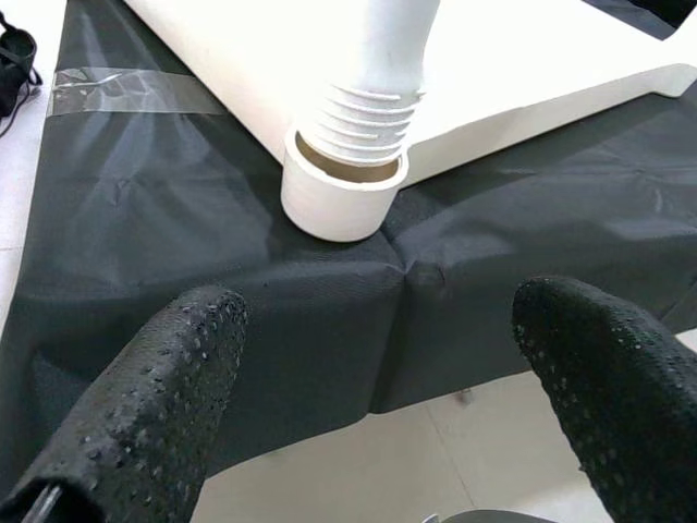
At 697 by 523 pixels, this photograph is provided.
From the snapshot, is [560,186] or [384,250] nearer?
[384,250]

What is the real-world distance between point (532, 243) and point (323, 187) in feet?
0.423

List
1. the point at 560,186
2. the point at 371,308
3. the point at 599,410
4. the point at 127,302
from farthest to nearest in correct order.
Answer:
the point at 560,186 > the point at 371,308 > the point at 127,302 > the point at 599,410

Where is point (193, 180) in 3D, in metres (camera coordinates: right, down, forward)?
(-0.077, -0.040, 0.212)

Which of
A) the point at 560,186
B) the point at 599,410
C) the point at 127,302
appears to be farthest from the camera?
the point at 560,186

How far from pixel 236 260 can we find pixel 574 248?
186mm

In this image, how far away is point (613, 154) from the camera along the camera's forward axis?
0.321m

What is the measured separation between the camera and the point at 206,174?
21.6cm

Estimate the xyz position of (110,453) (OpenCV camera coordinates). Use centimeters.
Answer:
(-3.0, 2.4, 5.4)

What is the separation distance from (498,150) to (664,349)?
238mm

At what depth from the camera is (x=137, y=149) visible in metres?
0.217

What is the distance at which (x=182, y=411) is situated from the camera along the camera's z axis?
0.217 ft

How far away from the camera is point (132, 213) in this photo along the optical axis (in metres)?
0.190

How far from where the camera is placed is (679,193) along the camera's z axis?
0.304 meters

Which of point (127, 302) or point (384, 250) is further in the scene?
point (384, 250)

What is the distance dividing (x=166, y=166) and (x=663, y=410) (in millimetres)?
215

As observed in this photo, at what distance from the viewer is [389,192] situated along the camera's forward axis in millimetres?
189

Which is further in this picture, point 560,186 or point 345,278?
point 560,186

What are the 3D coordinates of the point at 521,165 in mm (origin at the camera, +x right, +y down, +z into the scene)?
(108, -64, 281)

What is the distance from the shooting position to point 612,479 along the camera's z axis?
6.9cm

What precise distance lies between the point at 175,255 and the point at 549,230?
197 millimetres

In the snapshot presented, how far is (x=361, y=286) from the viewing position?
0.200 metres
